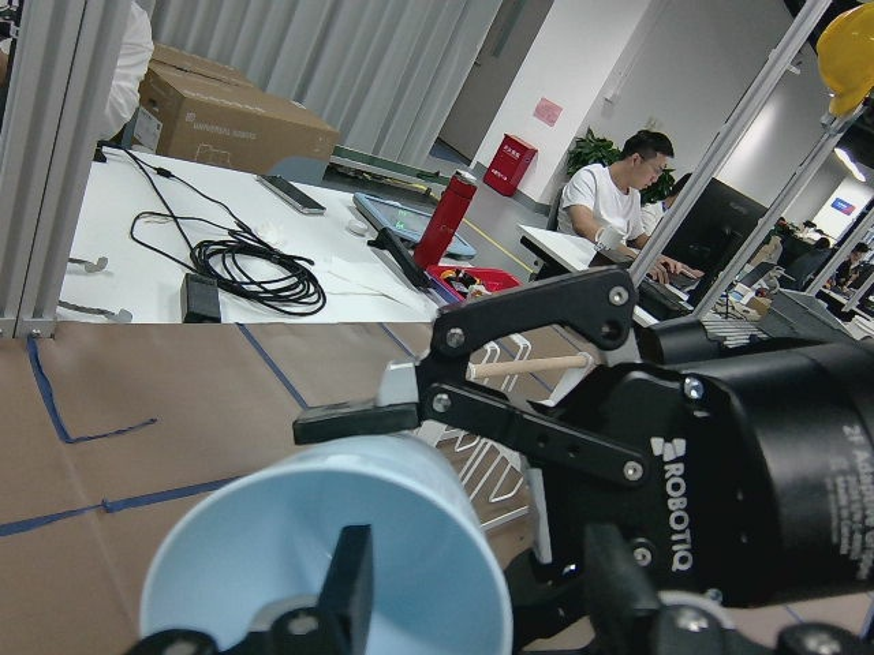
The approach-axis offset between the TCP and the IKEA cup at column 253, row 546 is 1.7 cm.
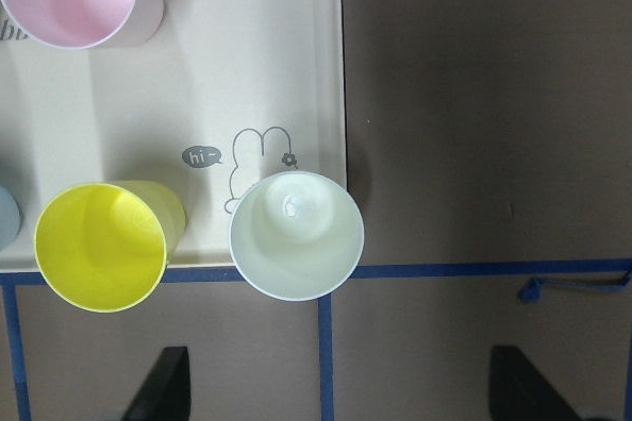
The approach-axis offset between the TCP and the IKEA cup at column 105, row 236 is 17.4 cm.
